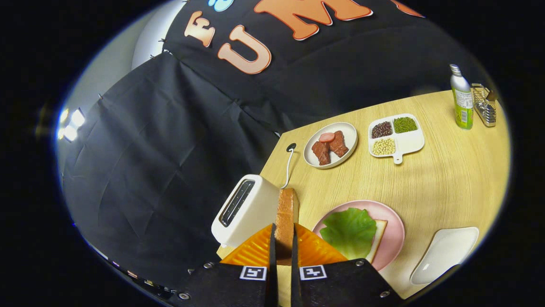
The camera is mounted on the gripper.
[INFO] est. distance the surface at <320, 211> to the surface at <241, 269> (mm): 355
[INFO] the surface at <241, 269> camera range (mm): 58
[INFO] distance from camera to the surface at <348, 104> (mm): 656
